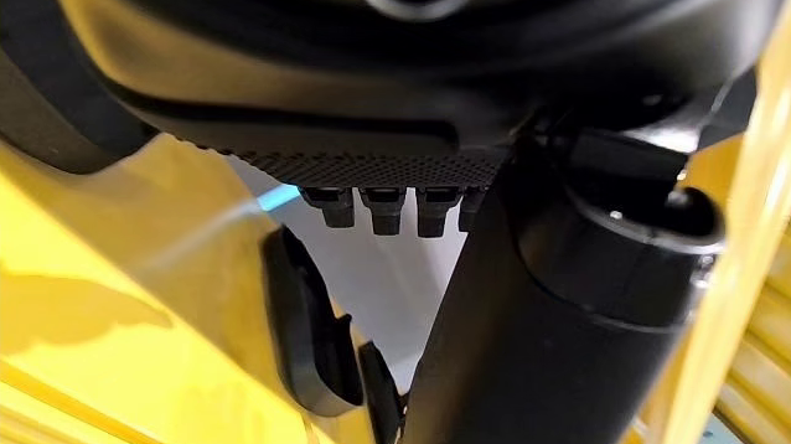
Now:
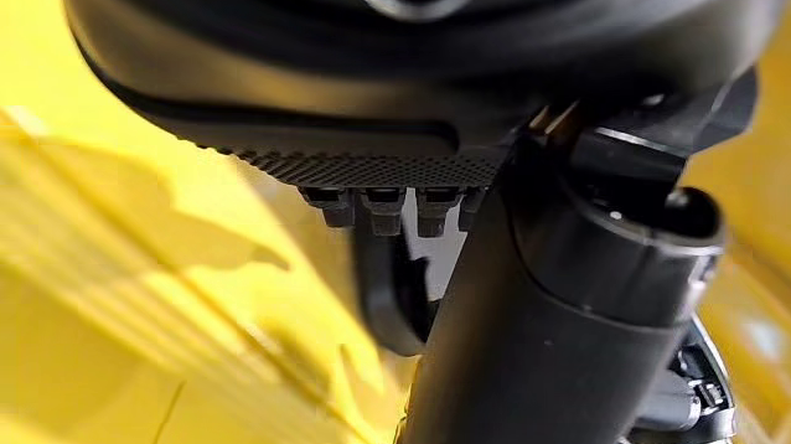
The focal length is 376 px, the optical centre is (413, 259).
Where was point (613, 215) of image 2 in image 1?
on the gripper
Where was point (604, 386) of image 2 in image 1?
on the gripper
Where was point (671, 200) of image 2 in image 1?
on the gripper
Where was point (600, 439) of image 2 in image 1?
on the gripper
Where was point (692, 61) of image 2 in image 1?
on the gripper
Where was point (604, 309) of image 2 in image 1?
on the gripper
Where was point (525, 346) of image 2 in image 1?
on the gripper
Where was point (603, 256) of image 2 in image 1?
on the gripper
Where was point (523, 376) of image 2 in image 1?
on the gripper
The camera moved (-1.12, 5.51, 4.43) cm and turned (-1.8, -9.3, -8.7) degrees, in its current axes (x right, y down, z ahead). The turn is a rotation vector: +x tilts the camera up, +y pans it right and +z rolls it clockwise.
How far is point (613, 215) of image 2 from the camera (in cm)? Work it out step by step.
Same point in image 1: it moves with the camera, so can't triangulate
Depth ≈ 5.5 cm
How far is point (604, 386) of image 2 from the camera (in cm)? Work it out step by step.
Same point in image 1: it moves with the camera, so can't triangulate
Depth ≈ 6.7 cm
